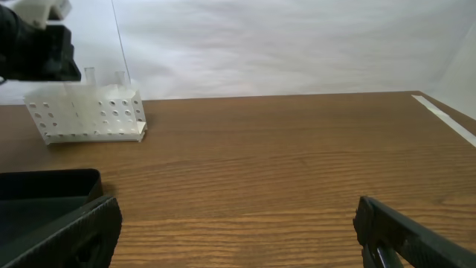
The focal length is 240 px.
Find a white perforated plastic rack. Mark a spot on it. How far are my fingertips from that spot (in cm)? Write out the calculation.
Where the fingertips would meet: at (239, 208), depth ≈ 9.8 cm
White perforated plastic rack: at (82, 112), depth ≈ 41.9 cm
Ahead = object depth - fingertip depth = 41.9 - 9.8 = 32.1 cm
Right of the fingertips ≈ -27.2 cm
Down from the fingertips ≈ -7.2 cm
Distance = sqrt(ahead^2 + right^2 + down^2) = sqrt(32.1^2 + (-27.2)^2 + (-7.2)^2) = 42.7 cm
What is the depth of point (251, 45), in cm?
56.4
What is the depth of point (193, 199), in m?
0.334
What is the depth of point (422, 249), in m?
0.061
